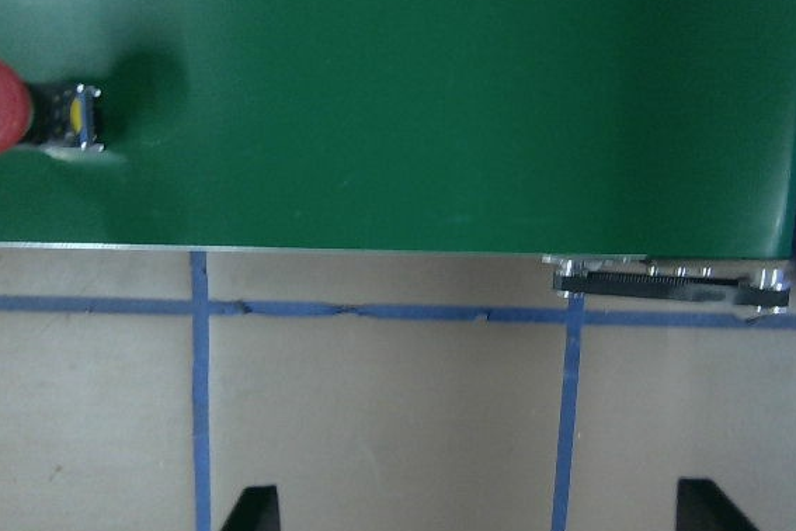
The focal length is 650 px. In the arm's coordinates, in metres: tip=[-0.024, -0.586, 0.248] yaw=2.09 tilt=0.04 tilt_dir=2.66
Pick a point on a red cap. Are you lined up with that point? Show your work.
Red cap: pixel (3, 106)
Going straight down, the gripper lands at: (433, 313)
Offset right in the picture ≈ -0.183 m
Offset up in the picture ≈ 0.115 m
Picture right, in the arm's axes = (cos(yaw), sin(yaw)) = (cos(2.09), sin(2.09)) = (-0.496, 0.868)
Picture up, in the arm's axes = (-sin(yaw), cos(yaw)) = (-0.868, -0.496)
Move = offset right × picture right + offset up × picture up = -0.183 × (-0.496, 0.868) + 0.115 × (-0.868, -0.496) = (-0.009, -0.216) m
New position = tip + move = (-0.024, -0.586) + (-0.009, -0.216) = (-0.033, -0.802) m
Length of the move = √((-0.009)² + (-0.216)²) = 0.216 m
Lined up (within 0.02 m)? 0.216 ≥ 0.02, so no
